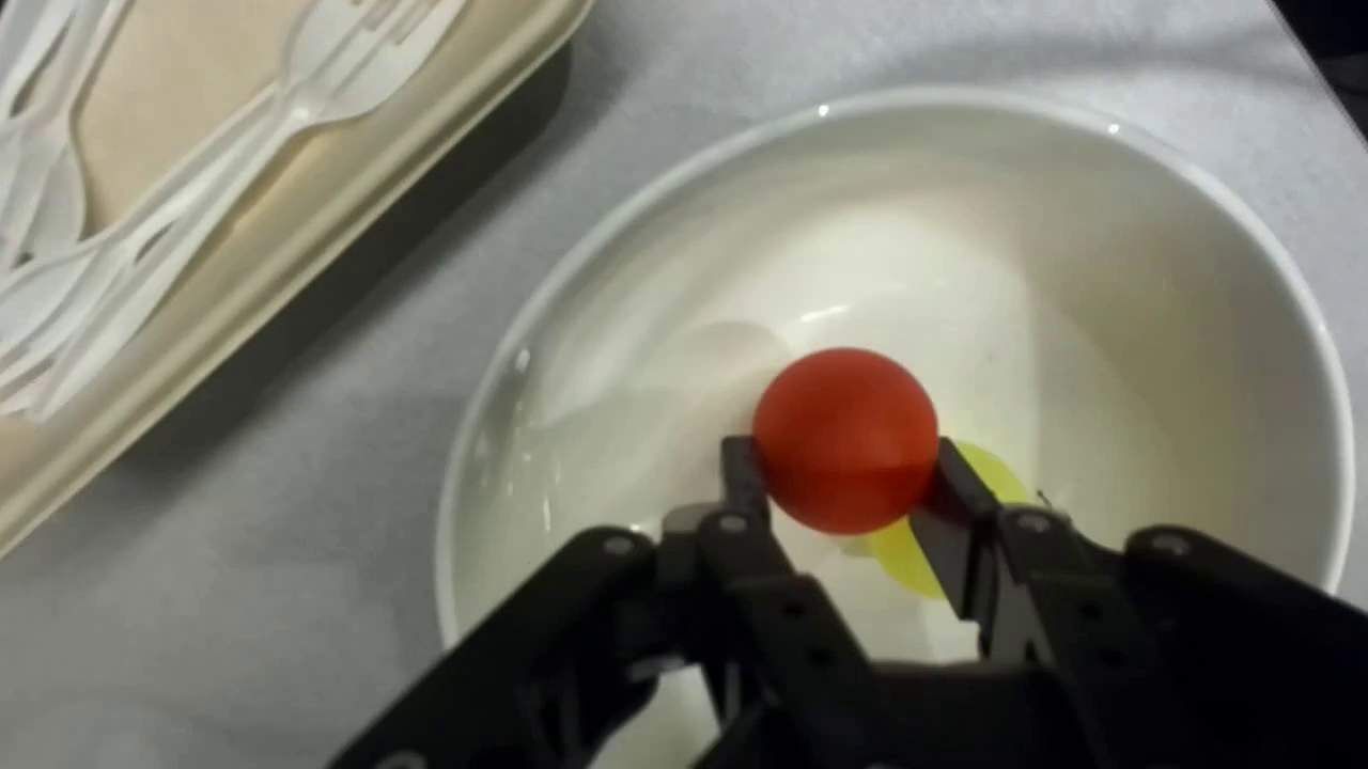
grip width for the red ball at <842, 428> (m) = 0.035
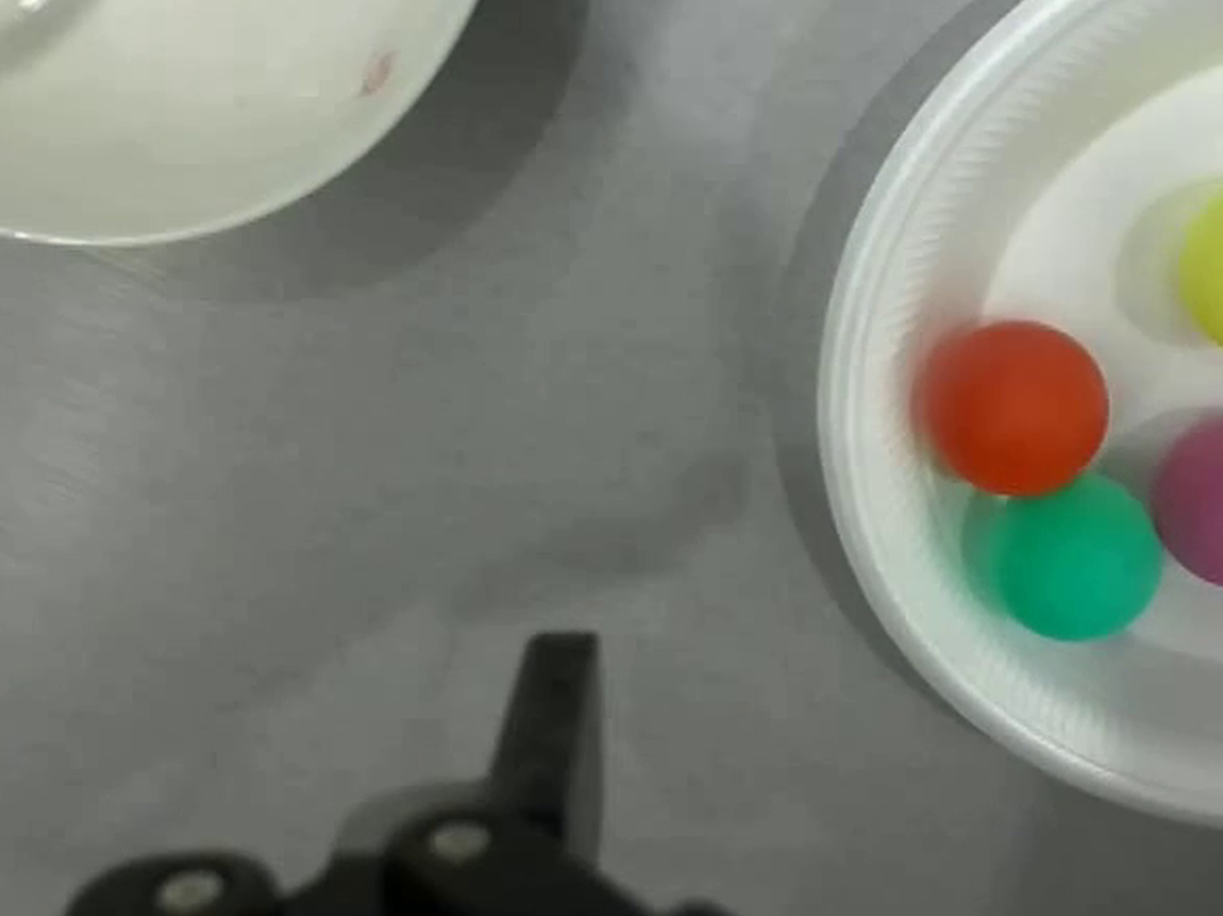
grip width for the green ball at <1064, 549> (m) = 0.042
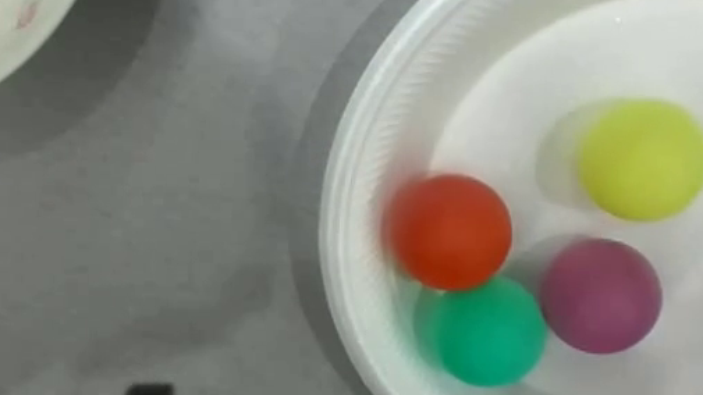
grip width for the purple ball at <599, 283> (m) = 0.039
